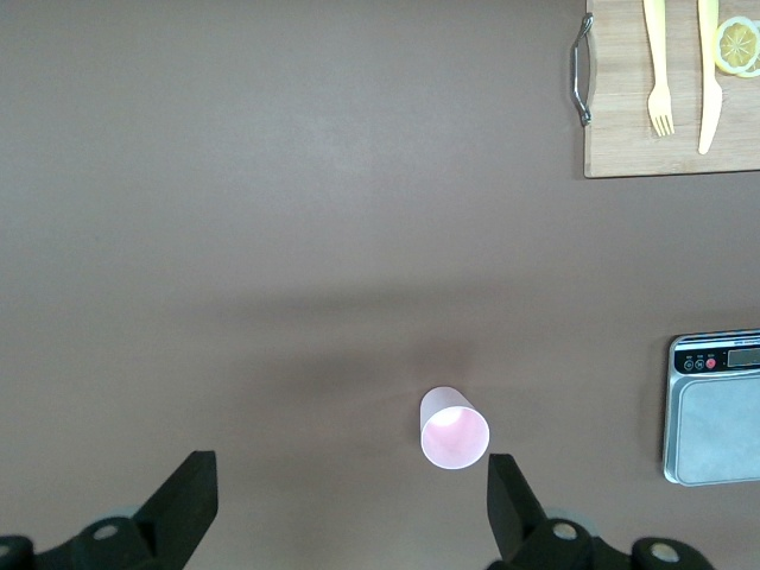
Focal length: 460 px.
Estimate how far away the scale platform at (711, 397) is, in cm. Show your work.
Physical size ≈ 20.0 cm
Endpoints: (711, 333), (711, 483)
Size in pixels = 483 − 333 = 150 px
Distance = focal length × physical size / size in pixels = 460 × 20.0 / 150 = 61.3 cm
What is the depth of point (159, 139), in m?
0.504
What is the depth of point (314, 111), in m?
0.509
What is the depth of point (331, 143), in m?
0.517
